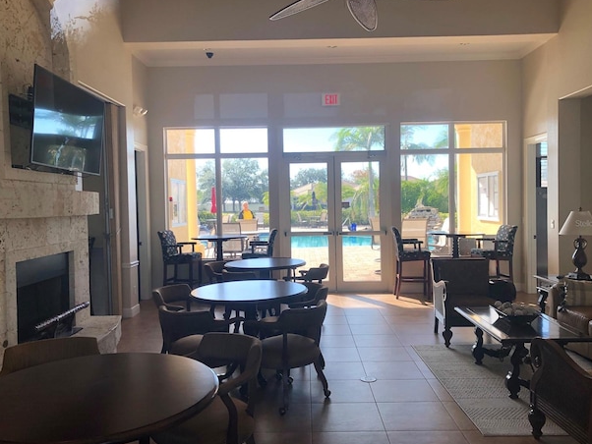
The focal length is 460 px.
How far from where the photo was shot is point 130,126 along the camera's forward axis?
667cm

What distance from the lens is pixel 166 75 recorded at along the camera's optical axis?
8.08 metres

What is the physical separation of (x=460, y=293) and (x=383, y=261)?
2.89 m

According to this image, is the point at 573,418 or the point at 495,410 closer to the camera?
the point at 573,418

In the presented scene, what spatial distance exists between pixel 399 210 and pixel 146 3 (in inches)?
206

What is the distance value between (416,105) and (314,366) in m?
5.55

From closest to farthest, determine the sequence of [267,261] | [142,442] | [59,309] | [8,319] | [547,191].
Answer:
[142,442] → [8,319] → [59,309] → [267,261] → [547,191]

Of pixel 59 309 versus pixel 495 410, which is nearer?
pixel 495 410

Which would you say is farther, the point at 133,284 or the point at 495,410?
the point at 133,284

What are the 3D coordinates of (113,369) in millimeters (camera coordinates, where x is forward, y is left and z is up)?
(2246, 895, -727)

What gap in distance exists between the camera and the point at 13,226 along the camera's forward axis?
342 cm

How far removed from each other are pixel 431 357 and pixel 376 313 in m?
1.94

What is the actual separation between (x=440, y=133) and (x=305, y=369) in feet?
18.0

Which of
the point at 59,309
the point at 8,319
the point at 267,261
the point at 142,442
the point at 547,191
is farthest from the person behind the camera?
the point at 547,191

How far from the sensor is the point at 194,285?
804 cm

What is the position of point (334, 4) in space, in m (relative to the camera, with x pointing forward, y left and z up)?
(6.70, -0.57, 3.19)

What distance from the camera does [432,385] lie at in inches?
156

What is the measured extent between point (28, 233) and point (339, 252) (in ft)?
18.3

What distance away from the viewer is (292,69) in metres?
8.08

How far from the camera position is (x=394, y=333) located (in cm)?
559

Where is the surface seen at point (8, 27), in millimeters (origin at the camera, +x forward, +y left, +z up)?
(3487, 2186, 1476)

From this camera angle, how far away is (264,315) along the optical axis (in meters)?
5.84

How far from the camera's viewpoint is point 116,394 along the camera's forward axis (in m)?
1.94
